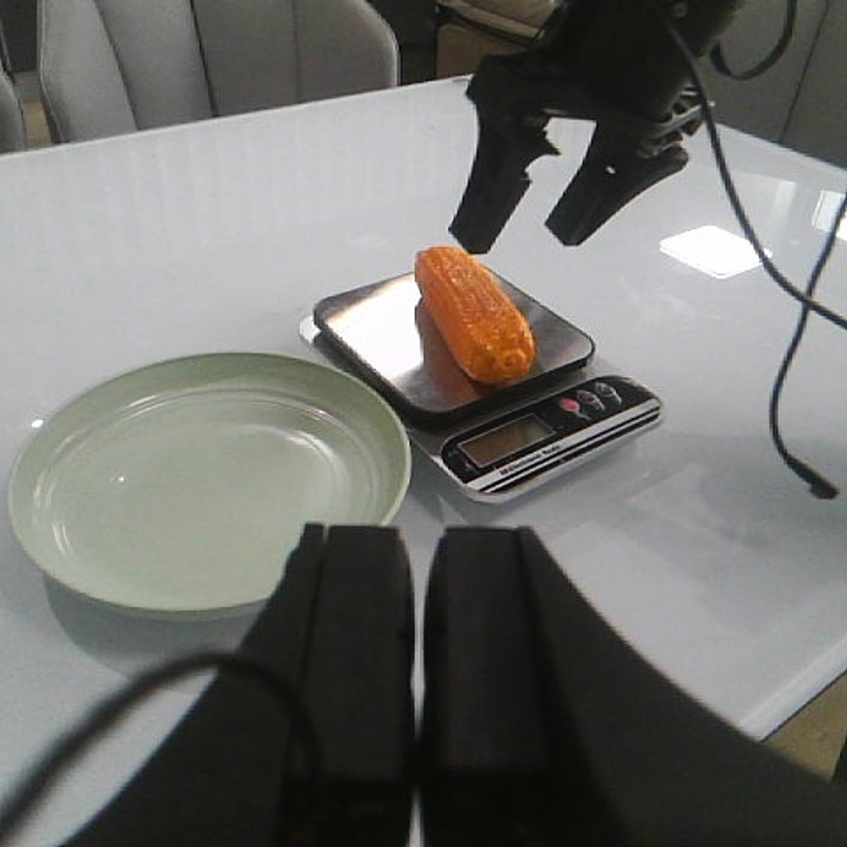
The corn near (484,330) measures 44 millimeters across.
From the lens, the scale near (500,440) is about 473 millimeters away.
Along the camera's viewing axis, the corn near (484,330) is 472 millimeters out.
